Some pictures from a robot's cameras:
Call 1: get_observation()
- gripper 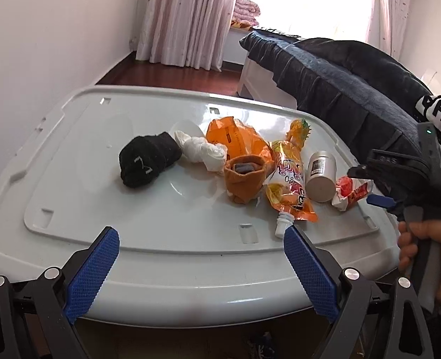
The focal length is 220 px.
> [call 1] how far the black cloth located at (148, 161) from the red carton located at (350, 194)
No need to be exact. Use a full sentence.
The distance from the black cloth located at (148, 161) to the red carton located at (350, 194) is 28 cm.
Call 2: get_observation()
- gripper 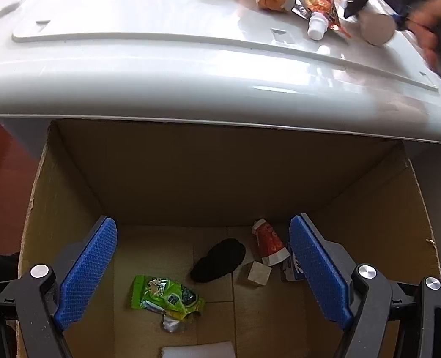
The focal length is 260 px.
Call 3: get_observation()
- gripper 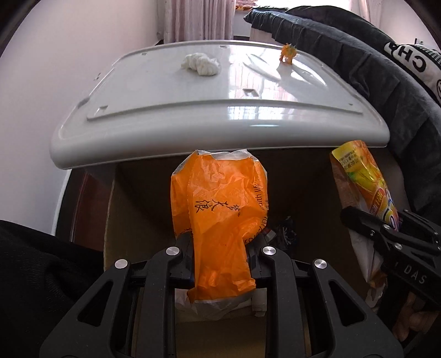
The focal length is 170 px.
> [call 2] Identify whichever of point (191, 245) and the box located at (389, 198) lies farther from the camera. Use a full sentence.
Of point (191, 245) and the box located at (389, 198), the one sitting further away is point (191, 245).
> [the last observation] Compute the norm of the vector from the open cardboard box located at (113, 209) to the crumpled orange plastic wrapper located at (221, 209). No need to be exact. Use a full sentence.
In the real scene, the open cardboard box located at (113, 209) and the crumpled orange plastic wrapper located at (221, 209) are separated by 16 cm, point to point.
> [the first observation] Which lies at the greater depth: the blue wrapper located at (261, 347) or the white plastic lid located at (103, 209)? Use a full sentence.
Of the two, the blue wrapper located at (261, 347) and the white plastic lid located at (103, 209), the farther is the blue wrapper.
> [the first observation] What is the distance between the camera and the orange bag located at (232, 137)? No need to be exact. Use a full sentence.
The estimated depth of the orange bag located at (232, 137) from the camera is 30 cm.
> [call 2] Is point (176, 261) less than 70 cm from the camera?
yes
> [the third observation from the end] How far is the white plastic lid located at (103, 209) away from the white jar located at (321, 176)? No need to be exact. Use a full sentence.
The white plastic lid located at (103, 209) and the white jar located at (321, 176) are 28 cm apart.
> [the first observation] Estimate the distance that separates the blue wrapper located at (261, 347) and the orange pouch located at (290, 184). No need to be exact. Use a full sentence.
The Euclidean distance from the blue wrapper located at (261, 347) to the orange pouch located at (290, 184) measures 37 cm.
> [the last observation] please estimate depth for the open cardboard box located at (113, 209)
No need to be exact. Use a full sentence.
The open cardboard box located at (113, 209) has a depth from the camera of 17 cm.
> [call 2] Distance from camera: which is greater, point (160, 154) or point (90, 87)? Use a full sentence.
Of point (160, 154) and point (90, 87), the one farther from the camera is point (160, 154).
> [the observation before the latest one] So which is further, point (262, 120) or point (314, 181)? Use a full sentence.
Of point (262, 120) and point (314, 181), the camera is farther from point (314, 181).
